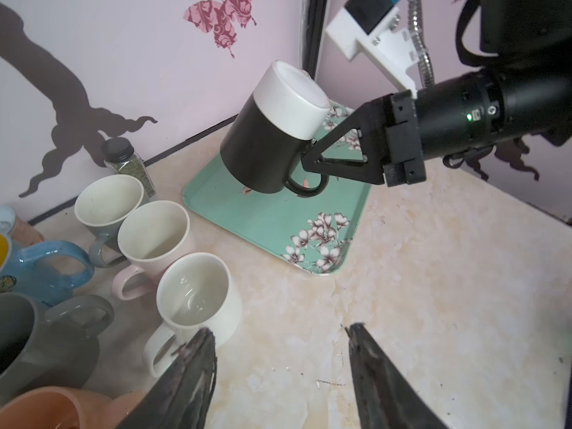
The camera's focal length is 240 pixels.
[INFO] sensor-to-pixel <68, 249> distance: 0.276m
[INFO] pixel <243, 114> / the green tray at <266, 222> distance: 0.216m
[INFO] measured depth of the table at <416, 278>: 0.394m
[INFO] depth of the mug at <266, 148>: 0.234m
